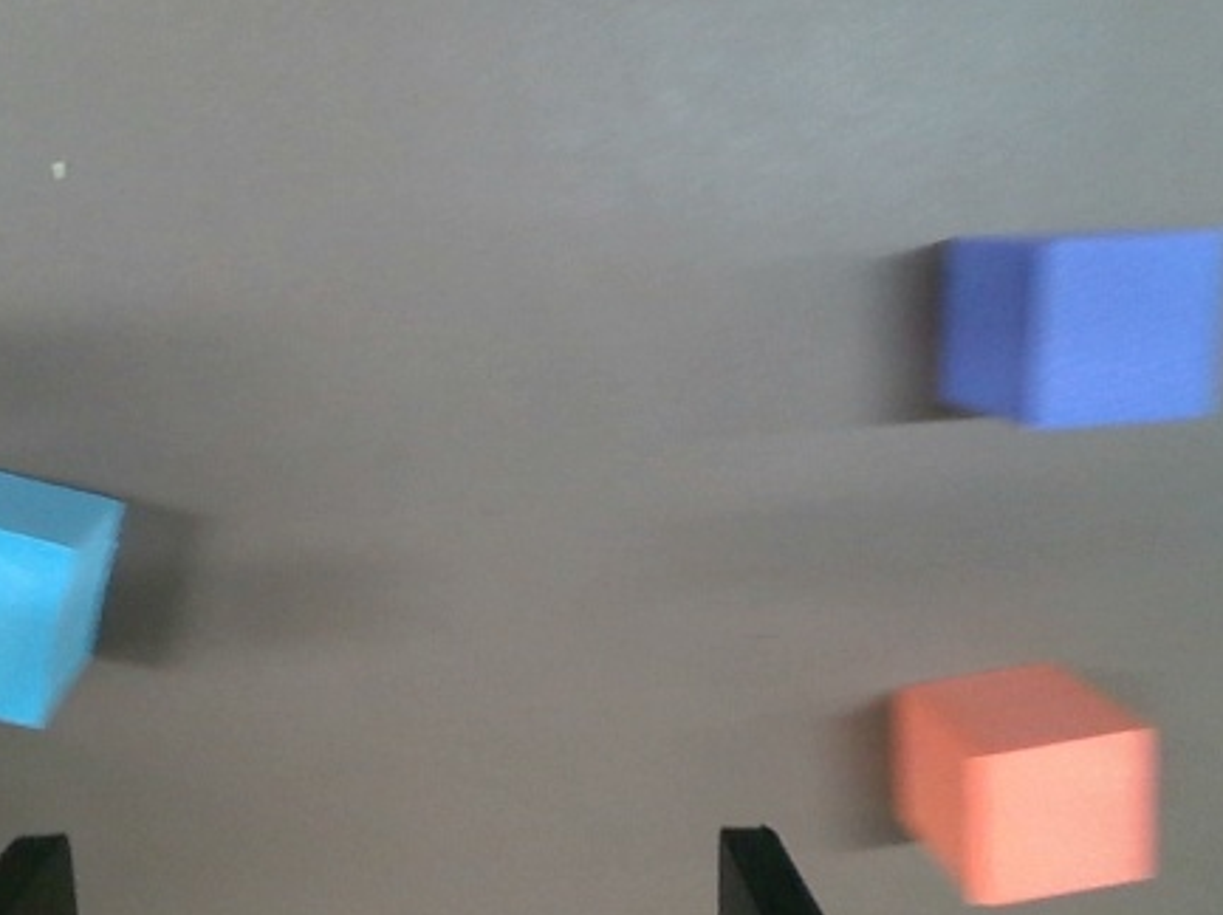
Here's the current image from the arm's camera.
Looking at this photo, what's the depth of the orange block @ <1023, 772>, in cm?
38 cm.
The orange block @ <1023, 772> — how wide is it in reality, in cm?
9 cm.
